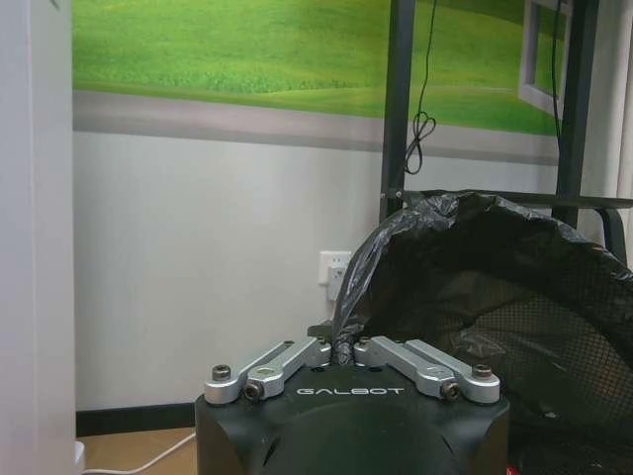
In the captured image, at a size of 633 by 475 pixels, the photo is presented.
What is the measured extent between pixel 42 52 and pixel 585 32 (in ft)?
3.83

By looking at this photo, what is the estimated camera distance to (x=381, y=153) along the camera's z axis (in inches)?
39.26

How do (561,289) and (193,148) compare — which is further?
(193,148)

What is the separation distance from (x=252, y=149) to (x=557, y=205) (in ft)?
2.19

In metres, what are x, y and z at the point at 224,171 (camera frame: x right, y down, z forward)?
(-0.216, -0.165, 0.909)

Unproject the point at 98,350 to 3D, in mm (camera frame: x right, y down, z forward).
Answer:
(-496, 247, 880)

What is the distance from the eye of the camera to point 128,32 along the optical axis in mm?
832

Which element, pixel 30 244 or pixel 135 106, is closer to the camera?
pixel 30 244

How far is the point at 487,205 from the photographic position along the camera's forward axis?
24.4 cm

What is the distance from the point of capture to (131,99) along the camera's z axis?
0.85m

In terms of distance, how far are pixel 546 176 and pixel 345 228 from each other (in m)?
0.63

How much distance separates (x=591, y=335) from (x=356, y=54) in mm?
884

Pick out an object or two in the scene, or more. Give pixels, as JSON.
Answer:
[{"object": "black plastic liner", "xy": [396, 247]}]

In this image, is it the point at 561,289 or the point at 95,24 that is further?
the point at 95,24

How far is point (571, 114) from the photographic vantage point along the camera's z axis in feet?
3.26

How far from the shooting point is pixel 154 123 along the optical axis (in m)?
0.86

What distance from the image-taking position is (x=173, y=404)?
927 millimetres

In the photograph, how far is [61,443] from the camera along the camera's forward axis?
0.59 metres
